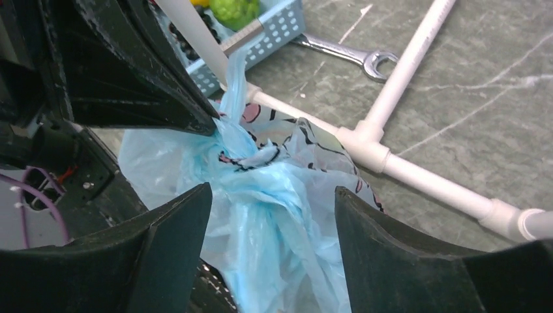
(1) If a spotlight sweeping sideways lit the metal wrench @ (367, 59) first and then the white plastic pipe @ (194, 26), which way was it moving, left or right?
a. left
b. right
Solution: a
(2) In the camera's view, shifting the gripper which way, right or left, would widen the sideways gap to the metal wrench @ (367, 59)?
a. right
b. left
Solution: b
